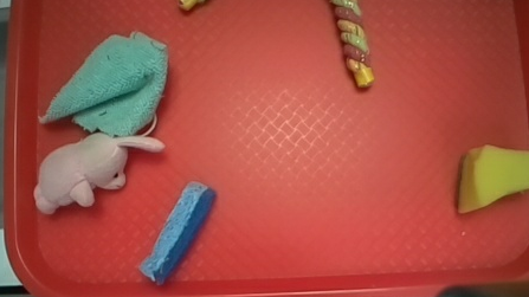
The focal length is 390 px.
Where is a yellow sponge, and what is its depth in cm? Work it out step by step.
Location: (494, 172)
Endpoints: (489, 146), (505, 194)
Apparent size = √((505 - 489)² + (194 - 146)²) = 51 px
Physical size ≈ 3.8 cm
Distance from the camera = focal length · physical size / apparent size = 390 · 3.8 / 51 = 29.1 cm
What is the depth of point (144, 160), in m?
0.29
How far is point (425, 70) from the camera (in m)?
0.30
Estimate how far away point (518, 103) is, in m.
0.30
